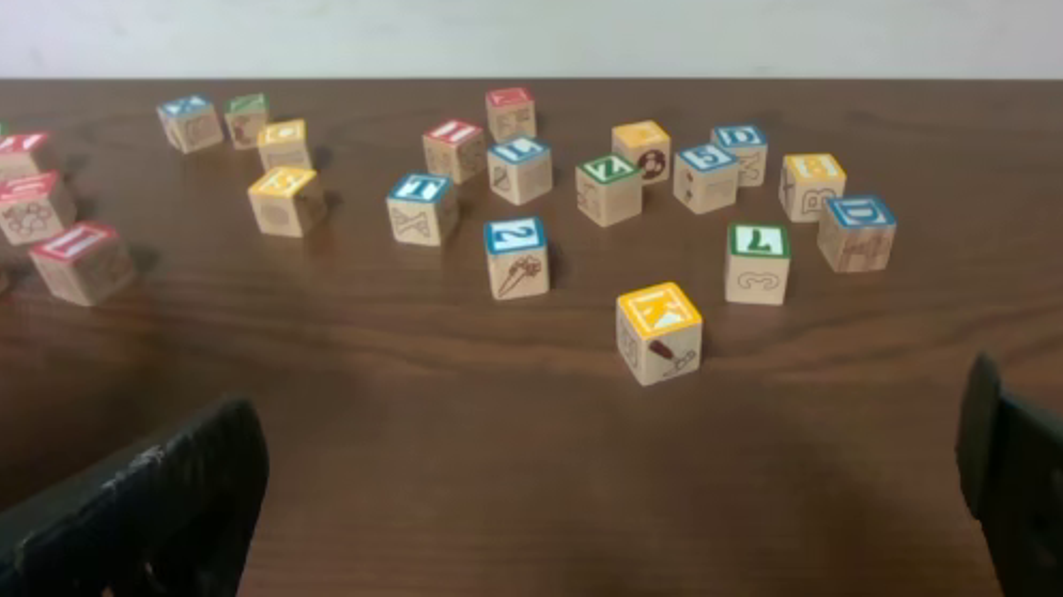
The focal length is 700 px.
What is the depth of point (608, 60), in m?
0.61
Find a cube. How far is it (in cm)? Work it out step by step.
Location: (657, 315)
Opposite edges: (648, 290), (673, 378)
Apparent span = sqrt((673 - 648)^2 + (378 - 290)^2) = 91 px
Physical span: about 4.1 cm
Distance = focal length * physical span / apparent span = 700 * 4.1 / 91 = 31.5 cm
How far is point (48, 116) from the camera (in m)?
0.56
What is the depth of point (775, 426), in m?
0.30
